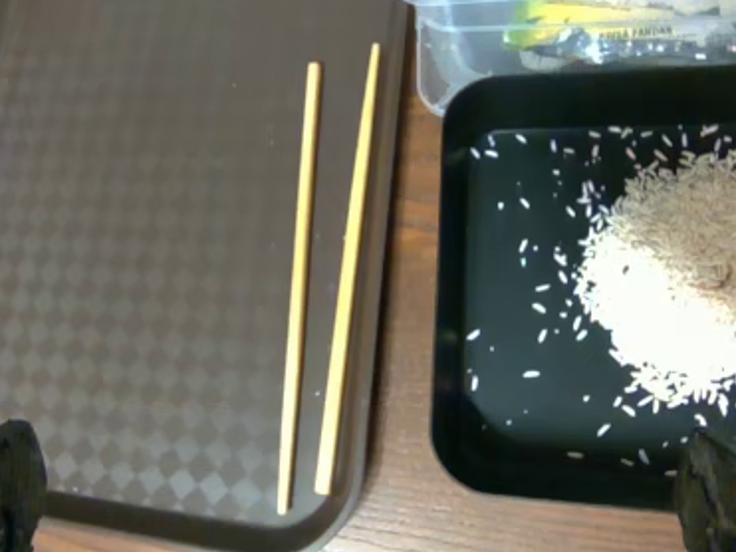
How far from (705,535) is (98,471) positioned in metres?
0.32

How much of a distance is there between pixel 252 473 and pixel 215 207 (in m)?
0.14

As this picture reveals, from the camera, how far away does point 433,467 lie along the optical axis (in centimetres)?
30.6

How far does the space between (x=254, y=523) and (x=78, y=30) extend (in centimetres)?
32.6

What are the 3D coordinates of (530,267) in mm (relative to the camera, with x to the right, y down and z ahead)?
(79, -5, 316)

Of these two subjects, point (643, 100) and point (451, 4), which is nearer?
point (451, 4)

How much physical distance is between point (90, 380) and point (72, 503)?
2.54 inches

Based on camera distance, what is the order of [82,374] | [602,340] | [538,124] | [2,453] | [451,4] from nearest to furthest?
[2,453]
[451,4]
[602,340]
[538,124]
[82,374]

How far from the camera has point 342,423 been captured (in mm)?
316

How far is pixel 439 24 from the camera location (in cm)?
26.9

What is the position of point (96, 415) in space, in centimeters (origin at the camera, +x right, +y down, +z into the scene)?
(-14.8, 7.6, 35.0)

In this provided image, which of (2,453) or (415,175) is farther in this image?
(415,175)

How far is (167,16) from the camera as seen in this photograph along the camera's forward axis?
0.40 metres

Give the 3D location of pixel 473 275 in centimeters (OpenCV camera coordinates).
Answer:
(5.2, -0.1, 32.1)

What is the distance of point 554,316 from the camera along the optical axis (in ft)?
1.01

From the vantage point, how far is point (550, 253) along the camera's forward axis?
0.32 m

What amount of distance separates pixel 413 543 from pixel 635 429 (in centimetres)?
11.2

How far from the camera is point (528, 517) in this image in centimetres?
29.3

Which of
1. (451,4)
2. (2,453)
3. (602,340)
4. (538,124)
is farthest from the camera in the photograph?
(538,124)

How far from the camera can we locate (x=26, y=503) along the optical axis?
9.2 centimetres

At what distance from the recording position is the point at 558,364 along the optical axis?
304mm

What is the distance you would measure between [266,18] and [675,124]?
235 mm
